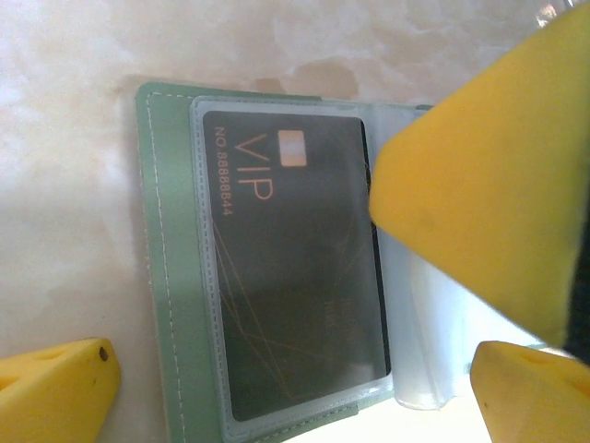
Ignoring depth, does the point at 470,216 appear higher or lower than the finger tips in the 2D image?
The point at 470,216 is higher in the 2D image.
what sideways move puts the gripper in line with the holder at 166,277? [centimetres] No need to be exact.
3 cm left.
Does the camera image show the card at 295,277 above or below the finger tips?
The card at 295,277 appears above the finger tips in the camera image.
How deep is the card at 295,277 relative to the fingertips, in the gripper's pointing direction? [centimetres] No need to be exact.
About 2 cm, forward only.
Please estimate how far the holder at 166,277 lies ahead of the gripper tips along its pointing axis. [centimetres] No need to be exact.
About 1 cm, forward only.
